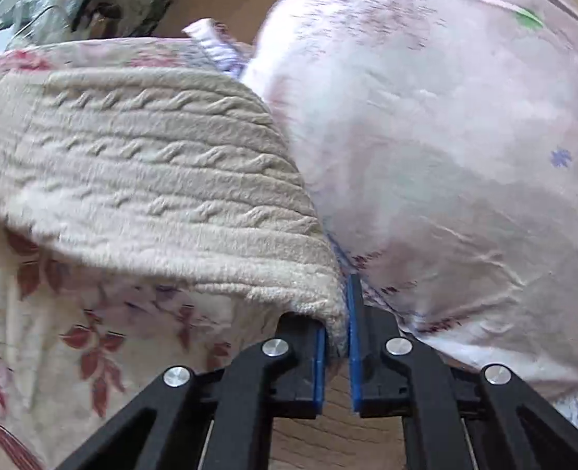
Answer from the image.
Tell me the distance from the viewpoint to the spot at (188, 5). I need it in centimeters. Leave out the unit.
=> 39.8
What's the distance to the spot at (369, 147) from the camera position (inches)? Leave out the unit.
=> 8.2
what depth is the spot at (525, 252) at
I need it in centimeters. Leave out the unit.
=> 19.3
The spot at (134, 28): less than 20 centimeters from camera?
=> no
